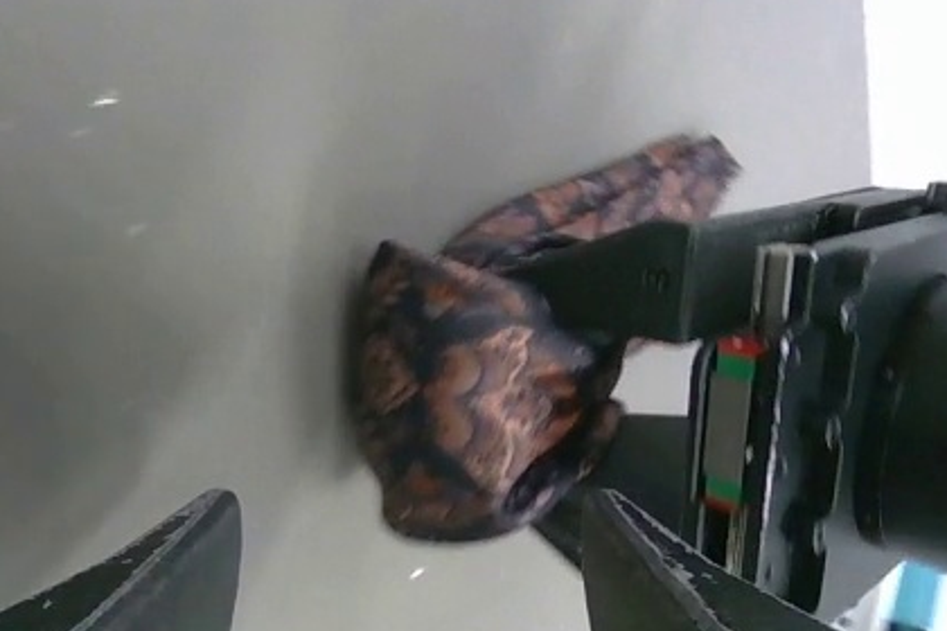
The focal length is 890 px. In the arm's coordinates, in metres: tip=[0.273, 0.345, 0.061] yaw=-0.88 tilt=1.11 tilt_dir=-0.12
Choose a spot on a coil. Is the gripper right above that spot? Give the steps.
Coil: pixel (474, 400)
Spot straight below the gripper: (222, 447)
Gap right in the picture ≈ 0.027 m
Gap up in the picture ≈ 0.010 m
Picture right, in the arm's axes = (cos(yaw), sin(yaw)) = (cos(-0.88), sin(-0.88)) = (0.637, -0.771)
Picture up, in the arm's axes = (-sin(yaw), cos(yaw)) = (0.771, 0.637)
Move = gap right × picture right + gap up × picture up = 0.027 × (0.637, -0.771) + 0.010 × (0.771, 0.637) = (0.025, -0.014) m
Goal = tip + move = (0.273, 0.345) + (0.025, -0.014) = (0.298, 0.331) m
Distance to move = √(0.025² + (-0.014)²) = 0.029 m
Lined up (within 0.02 m)? 0.029 ≥ 0.02, so no
